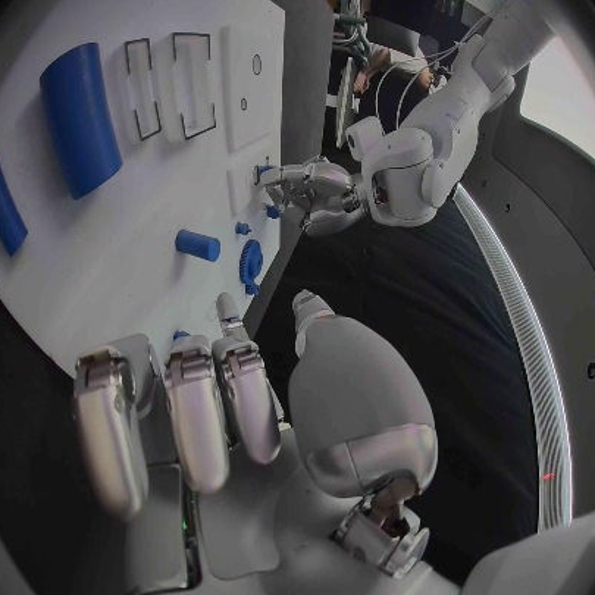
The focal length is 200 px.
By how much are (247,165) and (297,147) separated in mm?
252

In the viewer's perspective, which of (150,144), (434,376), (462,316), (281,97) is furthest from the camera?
(462,316)

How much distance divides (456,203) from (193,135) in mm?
3760

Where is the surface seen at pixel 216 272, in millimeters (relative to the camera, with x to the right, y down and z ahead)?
(-100, -26, 233)

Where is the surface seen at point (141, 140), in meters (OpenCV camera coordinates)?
(-0.100, -0.085, 0.090)

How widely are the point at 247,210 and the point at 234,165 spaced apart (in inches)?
2.81

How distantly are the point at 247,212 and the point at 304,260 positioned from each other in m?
0.862

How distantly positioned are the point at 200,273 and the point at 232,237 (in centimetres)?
7.9

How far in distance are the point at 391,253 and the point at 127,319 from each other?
57.46 inches

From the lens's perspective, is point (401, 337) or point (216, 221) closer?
point (216, 221)

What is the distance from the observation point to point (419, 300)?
3.552 feet

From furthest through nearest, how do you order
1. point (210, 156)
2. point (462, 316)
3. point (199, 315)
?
1. point (462, 316)
2. point (199, 315)
3. point (210, 156)

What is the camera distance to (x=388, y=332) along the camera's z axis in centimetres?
91.9

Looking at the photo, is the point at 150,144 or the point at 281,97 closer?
the point at 150,144

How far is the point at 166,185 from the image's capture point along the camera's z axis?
0.127 metres

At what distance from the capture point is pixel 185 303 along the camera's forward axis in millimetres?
177

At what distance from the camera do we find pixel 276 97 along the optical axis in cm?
25.3

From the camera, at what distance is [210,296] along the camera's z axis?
0.741ft

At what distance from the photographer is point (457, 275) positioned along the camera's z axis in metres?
1.327

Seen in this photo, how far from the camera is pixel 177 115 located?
0.351 feet

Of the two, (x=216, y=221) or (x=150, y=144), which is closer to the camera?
(x=150, y=144)

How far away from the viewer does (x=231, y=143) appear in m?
0.190

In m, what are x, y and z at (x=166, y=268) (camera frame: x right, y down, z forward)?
(-0.109, -0.021, 0.143)
